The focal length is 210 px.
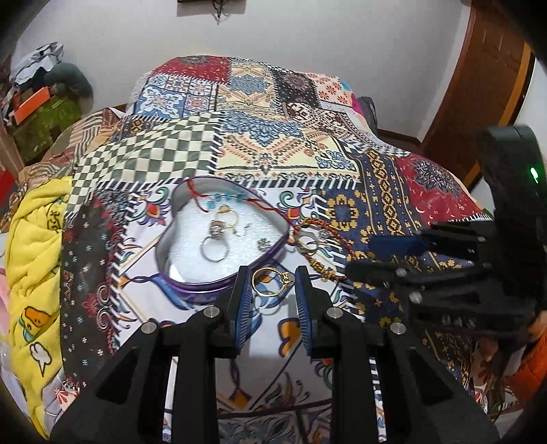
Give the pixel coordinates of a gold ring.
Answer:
(226, 214)

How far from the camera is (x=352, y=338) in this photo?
0.204 ft

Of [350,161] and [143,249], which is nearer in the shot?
[143,249]

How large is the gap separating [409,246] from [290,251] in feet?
0.347

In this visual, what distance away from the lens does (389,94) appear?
1365 mm

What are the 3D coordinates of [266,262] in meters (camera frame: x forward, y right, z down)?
(0.148, -0.006, 0.030)

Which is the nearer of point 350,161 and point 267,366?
point 267,366

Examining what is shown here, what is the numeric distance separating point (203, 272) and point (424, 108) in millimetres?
2337

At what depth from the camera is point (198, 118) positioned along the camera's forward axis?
0.263 meters

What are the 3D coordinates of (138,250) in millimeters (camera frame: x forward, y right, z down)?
(155, -120, 27)

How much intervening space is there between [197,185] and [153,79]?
19.32 inches

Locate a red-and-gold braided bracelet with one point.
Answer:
[328,246]

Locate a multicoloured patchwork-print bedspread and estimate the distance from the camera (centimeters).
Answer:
(273, 143), 24.6 centimeters

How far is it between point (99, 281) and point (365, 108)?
1.685 meters

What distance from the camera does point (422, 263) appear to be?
0.664ft

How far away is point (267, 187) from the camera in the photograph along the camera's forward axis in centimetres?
22.2

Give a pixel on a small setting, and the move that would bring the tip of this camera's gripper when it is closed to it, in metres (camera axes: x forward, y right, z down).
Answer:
(271, 280), offset (0.031, -0.002, 0.013)

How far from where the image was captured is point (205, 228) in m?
0.158

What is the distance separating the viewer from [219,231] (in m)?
0.158

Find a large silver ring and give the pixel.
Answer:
[214,248]

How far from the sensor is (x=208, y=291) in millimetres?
125

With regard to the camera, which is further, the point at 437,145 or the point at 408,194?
the point at 437,145
